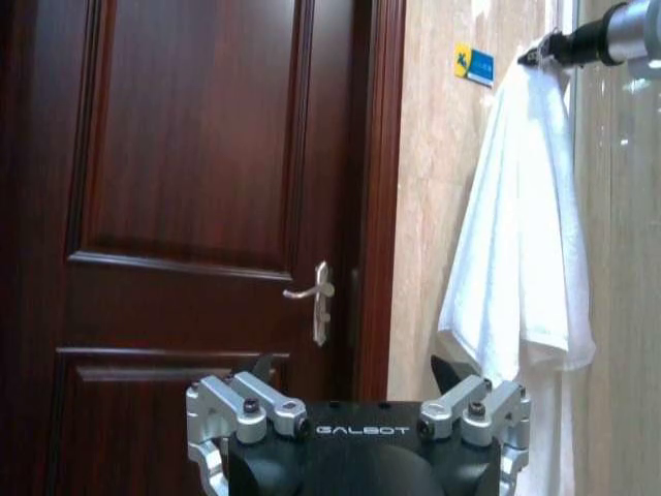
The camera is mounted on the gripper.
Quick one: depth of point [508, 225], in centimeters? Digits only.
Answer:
62.1
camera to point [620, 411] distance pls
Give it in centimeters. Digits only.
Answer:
74.9
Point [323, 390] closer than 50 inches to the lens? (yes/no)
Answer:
Yes.
